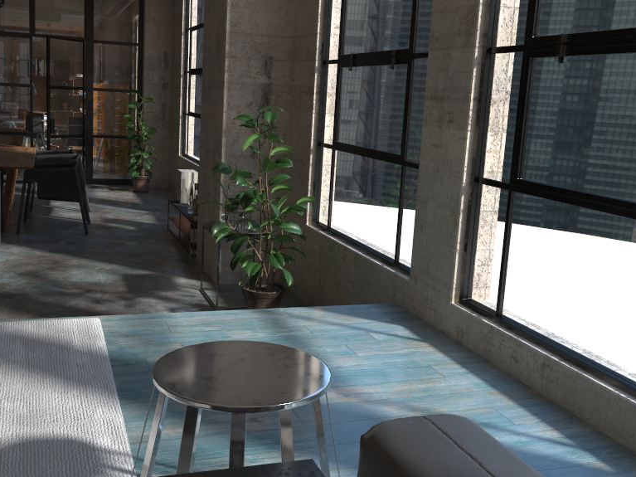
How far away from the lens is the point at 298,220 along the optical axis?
19.7 ft

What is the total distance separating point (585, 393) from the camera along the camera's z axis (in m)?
2.86

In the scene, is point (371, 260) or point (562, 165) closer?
point (562, 165)

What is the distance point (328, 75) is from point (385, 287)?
188 centimetres

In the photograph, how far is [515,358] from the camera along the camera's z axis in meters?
3.28

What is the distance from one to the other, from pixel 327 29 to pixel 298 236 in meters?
1.58

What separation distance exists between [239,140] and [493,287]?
3.15 m

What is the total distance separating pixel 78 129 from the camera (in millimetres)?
11756

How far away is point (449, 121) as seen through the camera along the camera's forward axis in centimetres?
378

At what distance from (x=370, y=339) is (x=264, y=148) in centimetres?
292

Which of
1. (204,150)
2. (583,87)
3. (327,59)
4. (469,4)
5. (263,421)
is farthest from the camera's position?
(204,150)

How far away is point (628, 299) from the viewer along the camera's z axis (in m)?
2.74

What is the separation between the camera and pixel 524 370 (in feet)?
10.6

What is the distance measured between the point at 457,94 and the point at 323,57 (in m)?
2.11

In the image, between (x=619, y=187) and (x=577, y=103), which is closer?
(x=619, y=187)

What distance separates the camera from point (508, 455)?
1.05 metres

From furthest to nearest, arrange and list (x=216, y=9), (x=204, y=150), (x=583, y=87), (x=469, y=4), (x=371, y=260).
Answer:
(x=204, y=150) > (x=216, y=9) > (x=371, y=260) > (x=469, y=4) > (x=583, y=87)

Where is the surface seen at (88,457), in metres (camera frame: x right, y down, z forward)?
(-0.73, 0.69, 2.32)

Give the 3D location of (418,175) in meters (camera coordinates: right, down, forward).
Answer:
(0.56, -0.35, 4.09)

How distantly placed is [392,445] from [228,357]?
93 cm

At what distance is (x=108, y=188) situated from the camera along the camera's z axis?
38.3 feet

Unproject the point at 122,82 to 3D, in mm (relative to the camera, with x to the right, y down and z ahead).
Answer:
(-3206, -2554, 11933)

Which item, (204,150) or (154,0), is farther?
(154,0)
